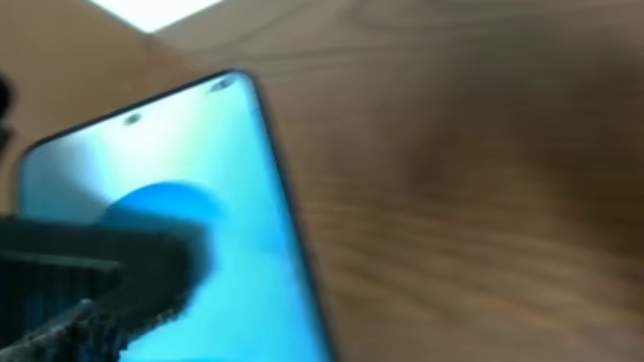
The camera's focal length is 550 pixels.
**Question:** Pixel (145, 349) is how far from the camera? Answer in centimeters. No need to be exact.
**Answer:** approx. 13 cm

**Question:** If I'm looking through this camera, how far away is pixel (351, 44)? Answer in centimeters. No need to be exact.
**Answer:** approx. 47 cm

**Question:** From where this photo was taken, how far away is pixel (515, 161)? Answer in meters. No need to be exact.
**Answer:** approx. 0.31 m

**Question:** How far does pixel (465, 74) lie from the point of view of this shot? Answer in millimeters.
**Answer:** approx. 361 mm

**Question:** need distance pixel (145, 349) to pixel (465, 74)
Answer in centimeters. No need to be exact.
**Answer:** approx. 29 cm

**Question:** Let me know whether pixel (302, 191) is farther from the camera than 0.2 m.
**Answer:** yes

